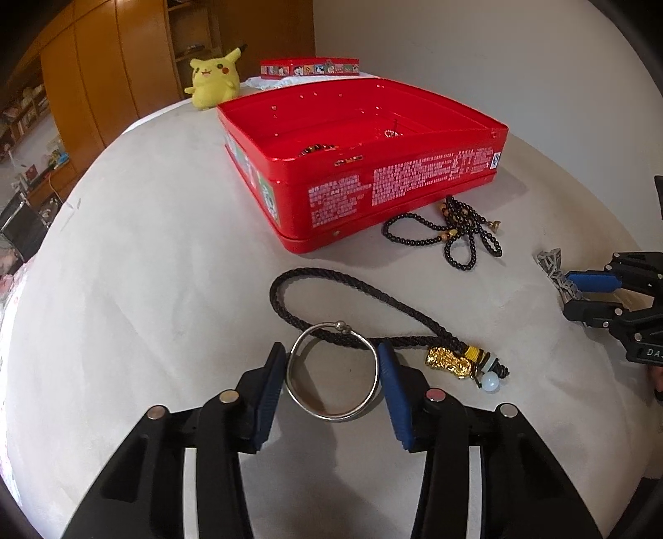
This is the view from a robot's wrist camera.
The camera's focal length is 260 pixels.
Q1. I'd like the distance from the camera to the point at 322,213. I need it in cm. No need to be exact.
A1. Roughly 15 centimetres from the viewpoint.

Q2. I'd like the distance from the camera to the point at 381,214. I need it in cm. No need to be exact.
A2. Roughly 17 centimetres from the viewpoint.

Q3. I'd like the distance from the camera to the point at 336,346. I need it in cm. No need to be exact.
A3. Roughly 13 centimetres from the viewpoint.

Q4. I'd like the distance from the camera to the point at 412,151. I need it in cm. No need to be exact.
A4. Roughly 14 centimetres from the viewpoint.

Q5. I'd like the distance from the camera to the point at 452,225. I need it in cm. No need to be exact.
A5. Roughly 17 centimetres from the viewpoint.

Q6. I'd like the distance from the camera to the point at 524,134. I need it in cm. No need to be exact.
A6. Roughly 71 centimetres from the viewpoint.

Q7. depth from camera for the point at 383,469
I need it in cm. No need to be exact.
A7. Estimated at 9 centimetres.

